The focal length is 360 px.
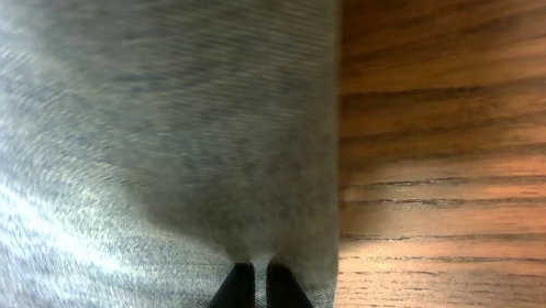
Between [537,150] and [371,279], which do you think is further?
[371,279]

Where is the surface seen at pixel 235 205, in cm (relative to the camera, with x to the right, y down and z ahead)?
(-0.9, 1.3, 8.9)

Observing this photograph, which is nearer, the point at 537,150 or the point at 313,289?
the point at 537,150

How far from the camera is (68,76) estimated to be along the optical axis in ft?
0.253

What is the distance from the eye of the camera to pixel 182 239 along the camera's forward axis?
96 millimetres

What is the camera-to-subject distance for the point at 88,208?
9.4 centimetres

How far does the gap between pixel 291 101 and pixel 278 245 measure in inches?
1.58

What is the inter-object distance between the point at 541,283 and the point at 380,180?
48 millimetres

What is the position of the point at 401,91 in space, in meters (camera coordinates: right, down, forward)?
(0.026, -0.013, 0.073)

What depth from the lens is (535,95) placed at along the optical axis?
6.9 centimetres

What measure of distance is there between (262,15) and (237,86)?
15mm

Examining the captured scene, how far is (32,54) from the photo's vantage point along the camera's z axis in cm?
7.5

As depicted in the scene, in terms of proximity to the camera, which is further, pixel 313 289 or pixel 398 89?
pixel 313 289

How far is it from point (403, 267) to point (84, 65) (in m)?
0.091

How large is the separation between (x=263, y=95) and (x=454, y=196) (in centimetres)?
4.9

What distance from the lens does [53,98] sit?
80mm

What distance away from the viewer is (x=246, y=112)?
78 mm

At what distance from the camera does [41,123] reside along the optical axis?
3.31 inches

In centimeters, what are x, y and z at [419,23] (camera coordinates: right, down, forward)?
(2.7, -2.4, 6.7)

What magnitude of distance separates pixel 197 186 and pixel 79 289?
2.43 inches

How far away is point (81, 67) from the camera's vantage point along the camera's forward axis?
0.076 meters
